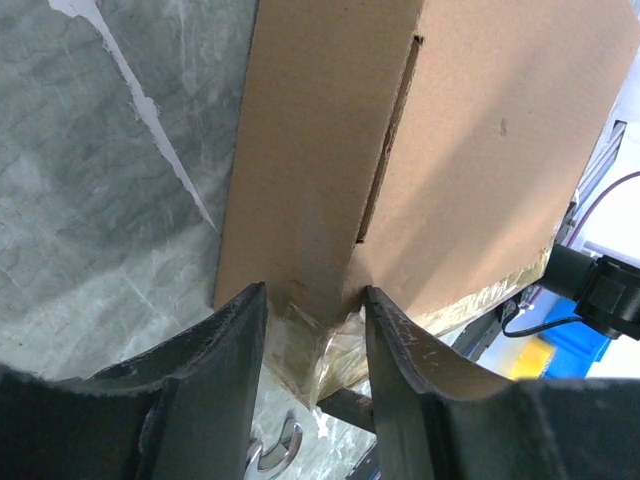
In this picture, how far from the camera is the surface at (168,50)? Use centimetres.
The surface at (168,50) is at a depth of 13.0 cm.
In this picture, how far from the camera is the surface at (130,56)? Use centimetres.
The surface at (130,56) is at a depth of 12.3 cm.
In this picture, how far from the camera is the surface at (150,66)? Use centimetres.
The surface at (150,66) is at a depth of 12.9 cm.
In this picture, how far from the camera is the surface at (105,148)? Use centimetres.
The surface at (105,148) is at a depth of 12.9 cm.
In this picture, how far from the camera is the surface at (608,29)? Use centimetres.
The surface at (608,29) is at a depth of 22.5 cm.
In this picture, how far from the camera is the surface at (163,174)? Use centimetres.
The surface at (163,174) is at a depth of 14.6 cm.
